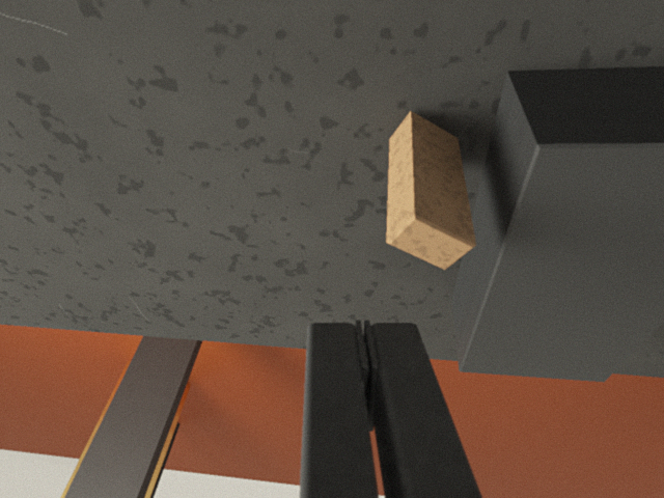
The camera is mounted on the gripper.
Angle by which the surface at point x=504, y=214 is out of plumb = 0 degrees
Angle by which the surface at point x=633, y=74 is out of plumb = 0 degrees
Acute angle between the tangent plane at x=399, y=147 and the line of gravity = 0 degrees
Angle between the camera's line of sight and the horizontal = 42 degrees
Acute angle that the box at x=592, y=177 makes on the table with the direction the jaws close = 84 degrees
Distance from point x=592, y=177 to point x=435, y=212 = 43 millimetres
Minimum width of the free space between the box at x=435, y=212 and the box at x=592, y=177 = 12 millimetres
